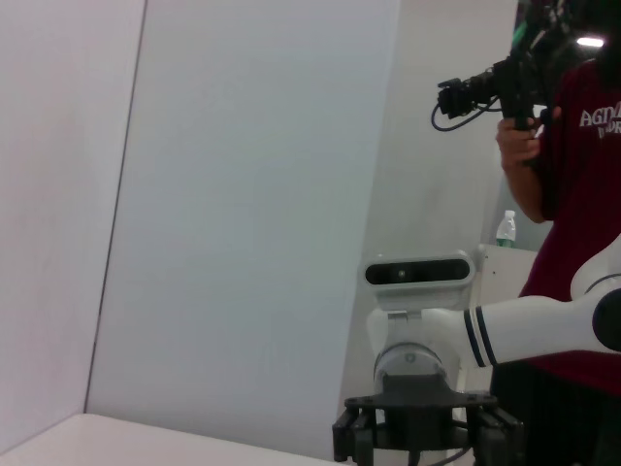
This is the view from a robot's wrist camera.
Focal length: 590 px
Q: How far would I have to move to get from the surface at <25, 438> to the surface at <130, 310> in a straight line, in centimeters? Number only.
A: 23.3
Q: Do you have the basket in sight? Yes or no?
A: no
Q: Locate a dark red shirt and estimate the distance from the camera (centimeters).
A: <581, 194>, 106.5 cm
